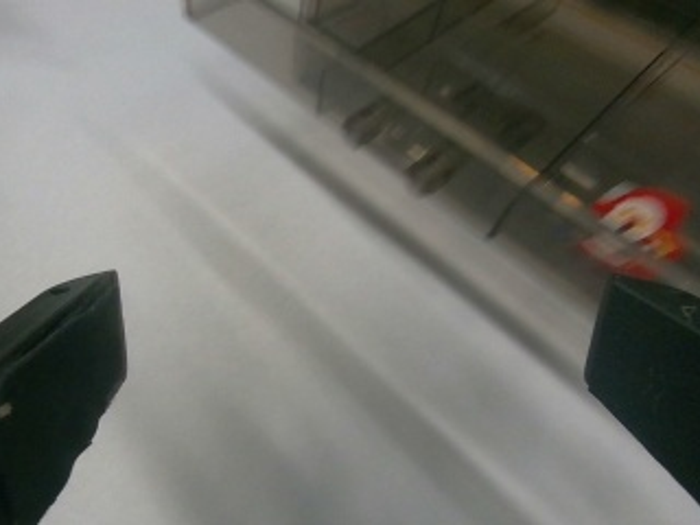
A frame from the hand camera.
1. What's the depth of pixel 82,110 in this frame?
240 millimetres
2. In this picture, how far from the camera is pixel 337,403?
181 millimetres
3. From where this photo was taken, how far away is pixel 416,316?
208 millimetres
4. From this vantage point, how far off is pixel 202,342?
185 millimetres
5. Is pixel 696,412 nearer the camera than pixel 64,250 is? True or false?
True
